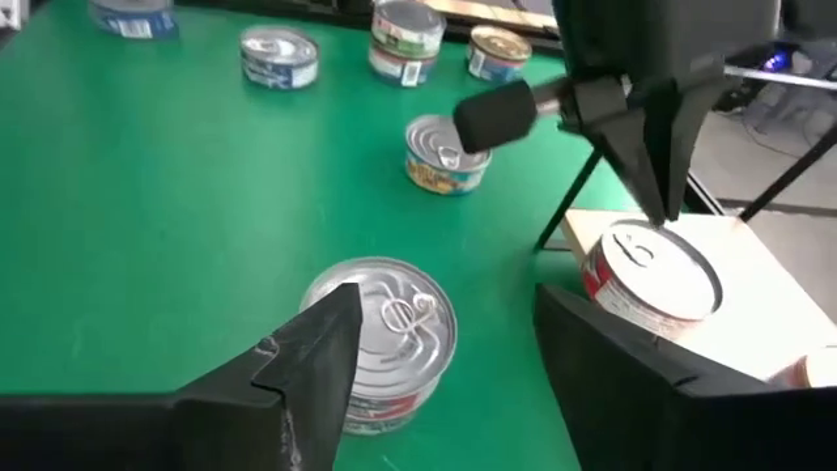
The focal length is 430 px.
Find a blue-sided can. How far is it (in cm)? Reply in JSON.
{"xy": [498, 47], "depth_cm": 56.8}
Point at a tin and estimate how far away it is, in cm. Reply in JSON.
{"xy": [446, 170], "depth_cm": 38.8}
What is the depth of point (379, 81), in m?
0.53
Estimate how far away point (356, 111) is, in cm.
47.3
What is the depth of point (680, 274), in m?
0.29
